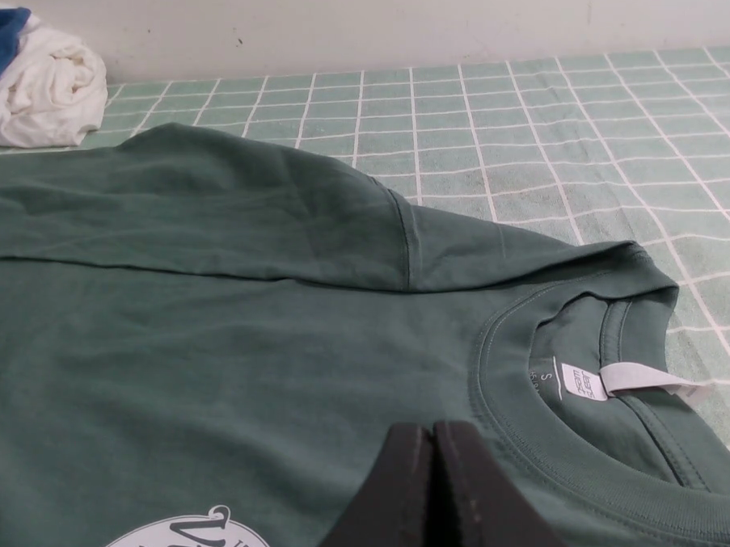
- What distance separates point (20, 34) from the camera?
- 70.3 cm
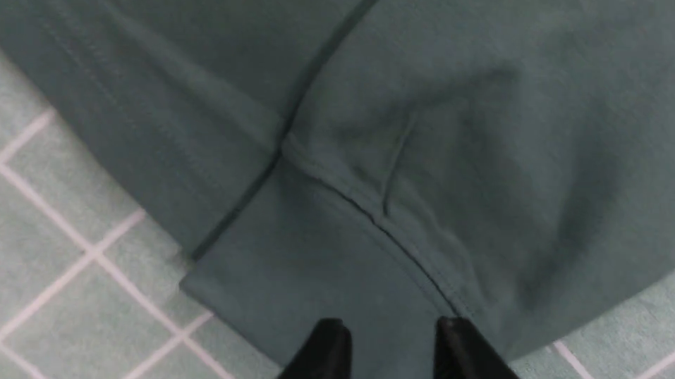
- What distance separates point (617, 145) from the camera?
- 20.4 cm
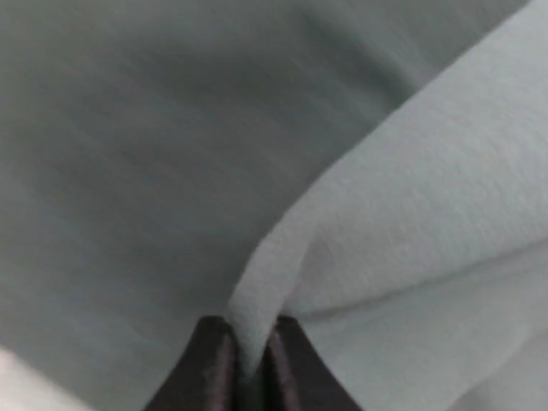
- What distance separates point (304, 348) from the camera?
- 10.2 cm
